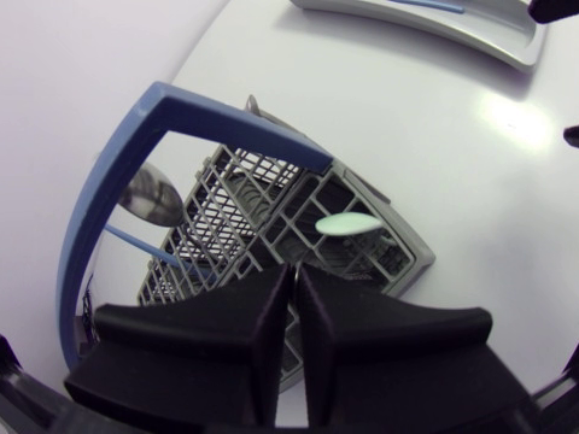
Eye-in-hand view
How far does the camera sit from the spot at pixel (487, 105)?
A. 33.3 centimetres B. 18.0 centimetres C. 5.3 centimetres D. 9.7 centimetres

B

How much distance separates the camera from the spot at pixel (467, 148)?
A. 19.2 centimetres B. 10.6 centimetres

A

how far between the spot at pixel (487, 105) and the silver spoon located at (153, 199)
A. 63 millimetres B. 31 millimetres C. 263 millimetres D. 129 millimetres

C

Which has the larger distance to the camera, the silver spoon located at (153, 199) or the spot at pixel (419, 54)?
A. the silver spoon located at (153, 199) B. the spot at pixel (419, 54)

B

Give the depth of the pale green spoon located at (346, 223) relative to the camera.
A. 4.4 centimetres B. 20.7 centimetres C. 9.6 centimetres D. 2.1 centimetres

C

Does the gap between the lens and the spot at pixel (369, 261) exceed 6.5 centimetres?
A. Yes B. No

A

